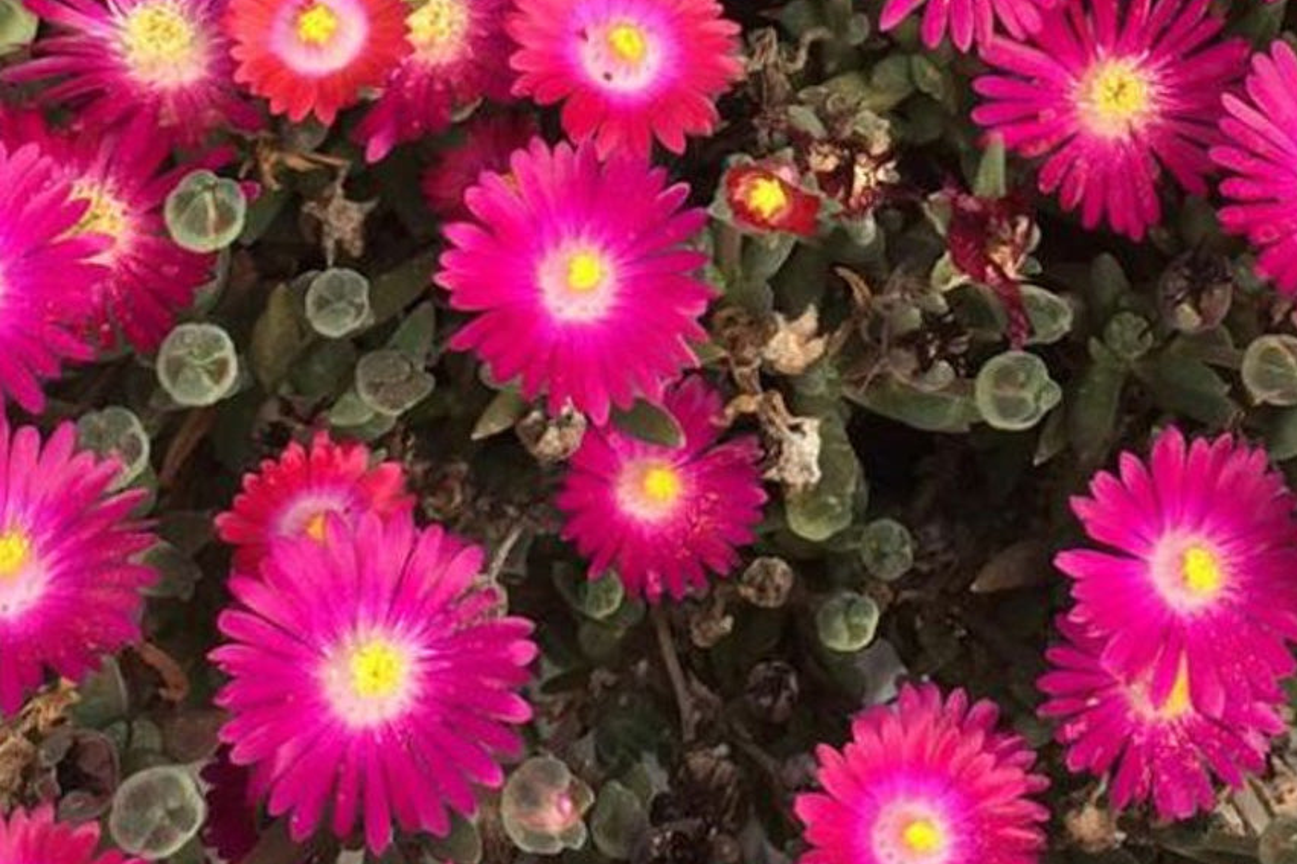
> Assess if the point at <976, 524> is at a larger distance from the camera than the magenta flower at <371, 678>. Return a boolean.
True
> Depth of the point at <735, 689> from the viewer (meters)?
0.496 meters
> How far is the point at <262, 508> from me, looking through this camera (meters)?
0.437 meters
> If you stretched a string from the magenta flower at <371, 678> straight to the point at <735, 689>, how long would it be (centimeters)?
8.6 centimeters
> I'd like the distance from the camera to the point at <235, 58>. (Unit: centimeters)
44.8 centimeters
